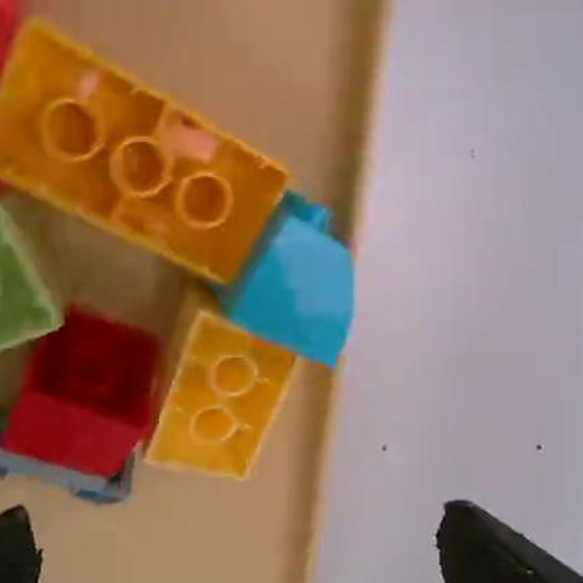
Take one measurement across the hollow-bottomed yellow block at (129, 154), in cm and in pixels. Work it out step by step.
Actual size ≈ 3.2 cm
Endpoints: (95, 223), (160, 93)
Apparent size = √((160 - 95)² + (223 - 93)²) = 145 px
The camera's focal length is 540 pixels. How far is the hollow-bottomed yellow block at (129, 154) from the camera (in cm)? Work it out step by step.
Depth = focal length · actual size / apparent size = 540 · 3.2 / 145 = 11.9 cm
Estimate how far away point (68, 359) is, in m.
0.14
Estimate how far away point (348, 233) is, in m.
0.16
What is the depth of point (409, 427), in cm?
20.3
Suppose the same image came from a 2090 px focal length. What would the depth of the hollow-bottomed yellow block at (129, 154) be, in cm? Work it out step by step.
Depth = focal length · actual size / apparent size = 2090 · 3.2 / 145 = 46.1 cm
